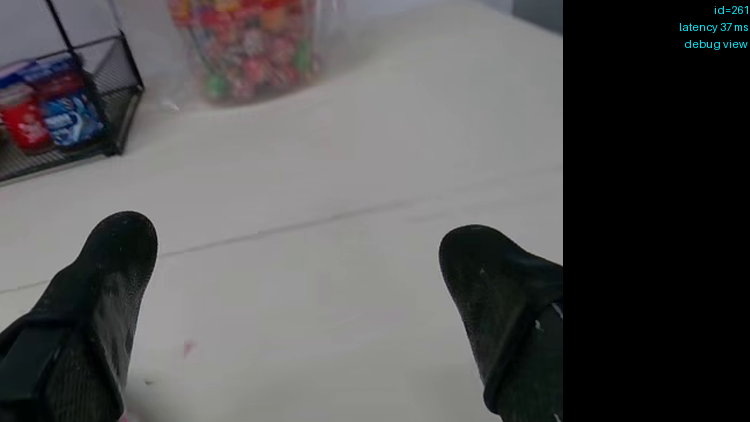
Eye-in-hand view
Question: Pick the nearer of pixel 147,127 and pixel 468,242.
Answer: Pixel 468,242.

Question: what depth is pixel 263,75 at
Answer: 0.432 m.

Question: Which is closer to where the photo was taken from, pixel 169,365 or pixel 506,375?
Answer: Pixel 506,375.

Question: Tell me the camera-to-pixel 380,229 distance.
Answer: 0.261 m.

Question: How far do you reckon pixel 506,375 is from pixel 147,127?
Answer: 0.432 m.

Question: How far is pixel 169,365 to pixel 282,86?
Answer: 0.310 m.

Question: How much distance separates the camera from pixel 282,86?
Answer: 0.441 m.

